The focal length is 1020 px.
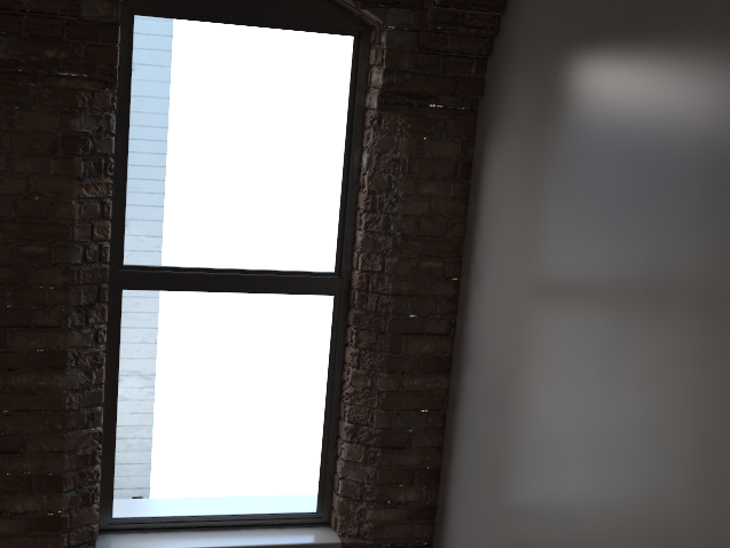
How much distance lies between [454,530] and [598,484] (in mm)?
1181

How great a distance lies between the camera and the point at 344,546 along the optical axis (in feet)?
13.3

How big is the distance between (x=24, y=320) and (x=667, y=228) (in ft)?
7.28

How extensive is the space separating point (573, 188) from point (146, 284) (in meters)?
1.66

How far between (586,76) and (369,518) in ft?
6.55

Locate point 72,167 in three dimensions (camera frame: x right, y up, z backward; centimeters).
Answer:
(-101, 37, -351)

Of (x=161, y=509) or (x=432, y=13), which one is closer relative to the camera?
(x=432, y=13)

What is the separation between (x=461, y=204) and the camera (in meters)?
3.91

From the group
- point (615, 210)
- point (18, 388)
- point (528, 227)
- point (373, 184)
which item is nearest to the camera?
point (615, 210)

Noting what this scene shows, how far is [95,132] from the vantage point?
355 centimetres

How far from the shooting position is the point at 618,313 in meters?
2.81

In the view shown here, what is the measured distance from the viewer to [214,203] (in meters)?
3.86

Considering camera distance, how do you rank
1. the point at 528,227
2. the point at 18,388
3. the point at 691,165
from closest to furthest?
the point at 691,165 < the point at 528,227 < the point at 18,388

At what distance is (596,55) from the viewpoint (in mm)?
2975

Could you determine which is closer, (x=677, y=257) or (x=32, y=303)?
(x=677, y=257)

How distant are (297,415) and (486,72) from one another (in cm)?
154

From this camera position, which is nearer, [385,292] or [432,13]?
[432,13]

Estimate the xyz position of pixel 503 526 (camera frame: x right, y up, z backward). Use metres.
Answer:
(0.48, -0.87, -3.50)

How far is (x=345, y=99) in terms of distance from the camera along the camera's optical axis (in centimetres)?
391

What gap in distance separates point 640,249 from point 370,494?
1810 millimetres

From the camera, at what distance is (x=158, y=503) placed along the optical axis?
4.01 m

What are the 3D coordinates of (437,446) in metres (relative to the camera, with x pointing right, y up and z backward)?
(0.29, -0.69, -4.09)

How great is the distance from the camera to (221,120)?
3.80m
